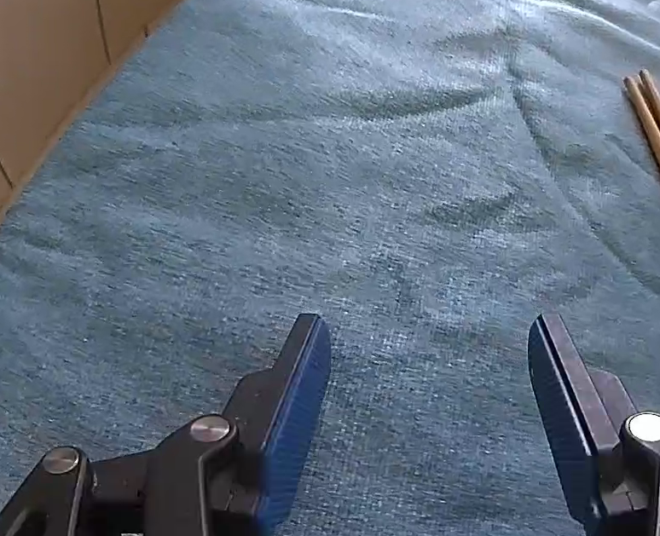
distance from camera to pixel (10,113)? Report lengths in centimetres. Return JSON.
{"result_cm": 83.2}
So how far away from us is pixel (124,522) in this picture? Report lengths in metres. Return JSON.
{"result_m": 0.076}
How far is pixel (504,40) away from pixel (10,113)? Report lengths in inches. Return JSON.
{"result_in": 37.2}
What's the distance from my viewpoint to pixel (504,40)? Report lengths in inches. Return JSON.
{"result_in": 8.5}
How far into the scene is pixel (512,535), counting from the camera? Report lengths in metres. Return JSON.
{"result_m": 0.116}
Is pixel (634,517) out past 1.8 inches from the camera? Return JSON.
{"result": true}
